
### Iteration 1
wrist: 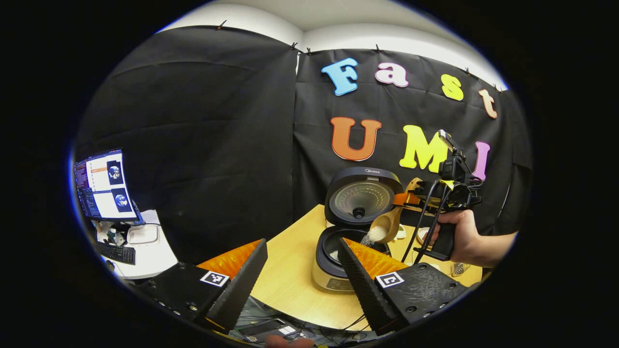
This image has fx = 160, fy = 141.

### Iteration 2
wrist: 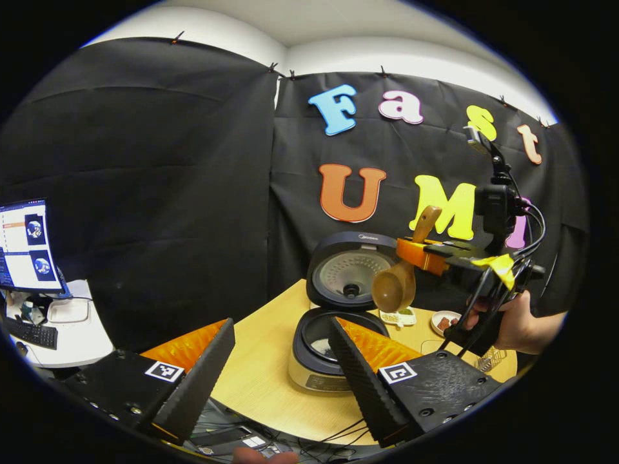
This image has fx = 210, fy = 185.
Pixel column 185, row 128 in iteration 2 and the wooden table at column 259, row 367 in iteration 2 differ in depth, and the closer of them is the wooden table at column 259, row 367 in iteration 2.
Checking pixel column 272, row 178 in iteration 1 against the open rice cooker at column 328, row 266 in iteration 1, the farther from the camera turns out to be pixel column 272, row 178 in iteration 1.
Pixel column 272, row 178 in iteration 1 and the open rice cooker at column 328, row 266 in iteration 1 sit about 74.9 centimetres from each other.
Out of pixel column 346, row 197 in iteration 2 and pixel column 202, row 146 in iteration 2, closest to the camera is pixel column 202, row 146 in iteration 2.
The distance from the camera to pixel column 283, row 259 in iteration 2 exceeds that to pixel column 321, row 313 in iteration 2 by 60.5 centimetres.
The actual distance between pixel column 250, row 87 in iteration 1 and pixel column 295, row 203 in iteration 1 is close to 95.6 centimetres.
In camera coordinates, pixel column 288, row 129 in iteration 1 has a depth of 97.4 centimetres.
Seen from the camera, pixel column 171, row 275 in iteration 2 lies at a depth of 70.7 centimetres.
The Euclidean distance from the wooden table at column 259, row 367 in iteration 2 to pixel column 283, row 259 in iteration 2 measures 72.8 centimetres.
